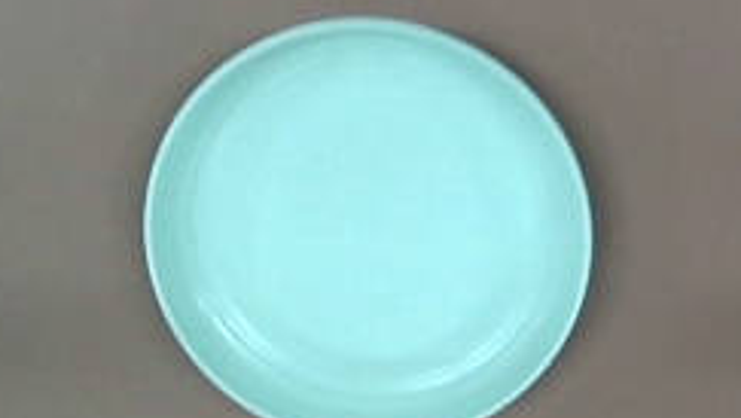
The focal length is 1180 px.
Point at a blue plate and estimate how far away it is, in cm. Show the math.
Position in the image: (370, 239)
Endpoints: (144, 231), (593, 231)
Span in the image = 593 - 144 = 449 px
Actual span ≈ 19.9 cm
Depth = focal length × actual span / span in the image = 1180 × 19.9 / 449 = 52.3 cm
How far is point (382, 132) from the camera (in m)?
0.53
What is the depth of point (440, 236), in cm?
54.3
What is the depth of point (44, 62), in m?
0.53
